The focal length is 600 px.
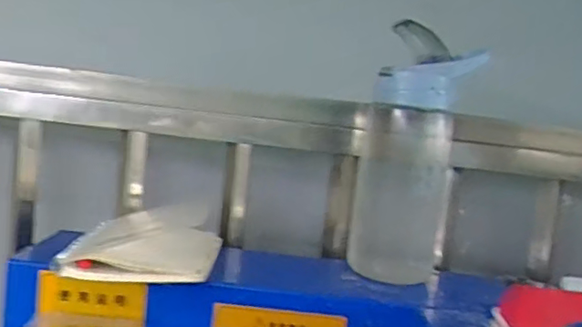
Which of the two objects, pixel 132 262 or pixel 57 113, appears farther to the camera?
pixel 57 113

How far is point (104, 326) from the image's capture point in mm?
452

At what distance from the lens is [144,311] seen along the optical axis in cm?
45.4

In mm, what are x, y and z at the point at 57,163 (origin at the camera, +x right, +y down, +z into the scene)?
(-259, 1, 665)

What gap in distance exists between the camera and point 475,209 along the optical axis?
70.8 centimetres

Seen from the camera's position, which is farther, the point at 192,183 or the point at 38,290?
the point at 192,183

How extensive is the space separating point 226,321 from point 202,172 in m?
0.23

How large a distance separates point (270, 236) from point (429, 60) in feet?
1.00

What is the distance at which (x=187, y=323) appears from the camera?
1.488ft

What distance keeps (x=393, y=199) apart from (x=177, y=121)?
0.701 ft

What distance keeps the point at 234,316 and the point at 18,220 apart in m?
0.25

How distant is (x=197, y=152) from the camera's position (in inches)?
25.99

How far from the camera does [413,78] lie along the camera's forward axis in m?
0.49

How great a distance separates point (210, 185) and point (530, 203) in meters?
0.33

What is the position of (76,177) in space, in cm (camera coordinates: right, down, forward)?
(-23.9, 1.6, 66.8)

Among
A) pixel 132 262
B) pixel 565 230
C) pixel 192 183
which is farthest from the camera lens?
pixel 565 230

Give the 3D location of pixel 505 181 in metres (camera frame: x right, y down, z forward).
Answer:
(0.233, 0.019, 0.652)

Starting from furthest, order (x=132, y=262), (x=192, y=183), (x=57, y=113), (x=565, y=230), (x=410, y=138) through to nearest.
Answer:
(x=565, y=230) > (x=192, y=183) > (x=57, y=113) > (x=410, y=138) > (x=132, y=262)

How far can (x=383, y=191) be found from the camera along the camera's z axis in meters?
0.51

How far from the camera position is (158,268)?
42.3 cm

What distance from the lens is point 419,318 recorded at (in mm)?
453

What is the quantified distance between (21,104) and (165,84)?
0.431 ft

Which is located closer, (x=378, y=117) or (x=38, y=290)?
(x=38, y=290)
